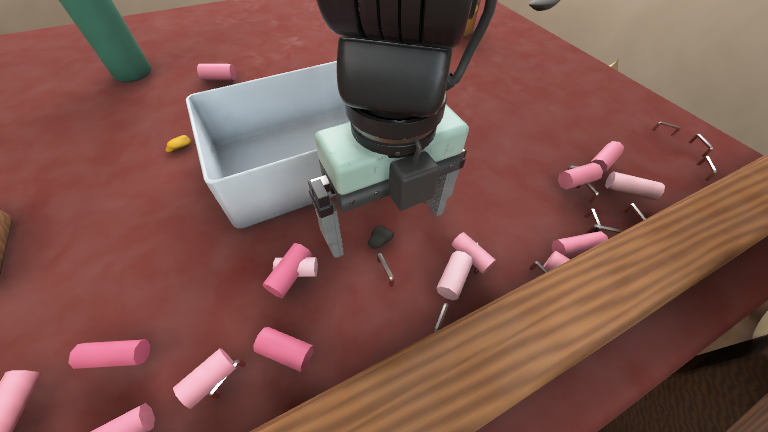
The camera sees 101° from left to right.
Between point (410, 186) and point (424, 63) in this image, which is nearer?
point (424, 63)

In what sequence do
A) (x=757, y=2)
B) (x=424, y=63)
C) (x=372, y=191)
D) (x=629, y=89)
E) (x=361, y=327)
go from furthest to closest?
(x=757, y=2) → (x=629, y=89) → (x=361, y=327) → (x=372, y=191) → (x=424, y=63)

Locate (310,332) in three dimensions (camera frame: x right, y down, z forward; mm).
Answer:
(-68, 108, 294)

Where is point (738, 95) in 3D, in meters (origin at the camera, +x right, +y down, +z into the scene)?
(1.585, -0.539, 1.417)

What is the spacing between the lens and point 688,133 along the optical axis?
1.577 feet

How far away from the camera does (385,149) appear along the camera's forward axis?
215mm

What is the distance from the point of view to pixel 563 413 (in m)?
0.260

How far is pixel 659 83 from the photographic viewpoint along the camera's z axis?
1.663 m

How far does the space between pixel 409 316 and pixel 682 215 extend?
0.991 feet

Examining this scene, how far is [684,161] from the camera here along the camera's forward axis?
1.455 feet

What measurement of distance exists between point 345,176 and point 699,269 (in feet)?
1.094

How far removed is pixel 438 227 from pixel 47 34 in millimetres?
854

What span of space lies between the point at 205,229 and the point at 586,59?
71.6 cm

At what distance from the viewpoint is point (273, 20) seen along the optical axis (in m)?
0.682

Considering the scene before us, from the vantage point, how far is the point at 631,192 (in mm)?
380

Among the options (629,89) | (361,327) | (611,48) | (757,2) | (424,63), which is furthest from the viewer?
(611,48)

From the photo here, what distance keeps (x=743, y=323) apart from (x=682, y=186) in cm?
111.3

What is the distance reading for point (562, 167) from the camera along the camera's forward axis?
0.431m

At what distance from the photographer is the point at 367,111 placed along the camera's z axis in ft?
0.685

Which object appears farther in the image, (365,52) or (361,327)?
(361,327)

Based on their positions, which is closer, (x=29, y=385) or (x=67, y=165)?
(x=29, y=385)

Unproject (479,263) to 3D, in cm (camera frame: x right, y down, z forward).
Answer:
(9.4, 4.7, 31.0)

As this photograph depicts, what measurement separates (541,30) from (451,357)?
72.8 centimetres
